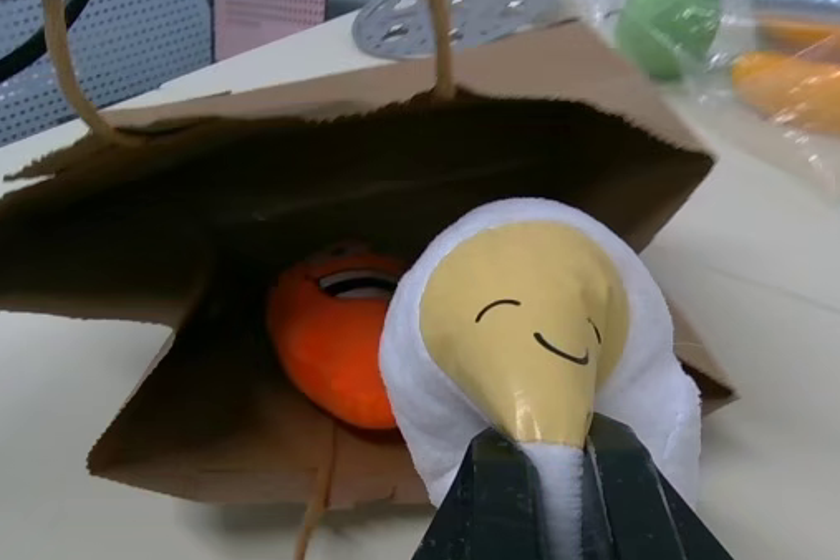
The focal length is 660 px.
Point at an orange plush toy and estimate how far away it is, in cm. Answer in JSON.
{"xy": [342, 333], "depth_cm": 20.1}
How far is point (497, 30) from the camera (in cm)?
56.3
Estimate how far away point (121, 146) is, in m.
0.128
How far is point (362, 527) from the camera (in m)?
0.215
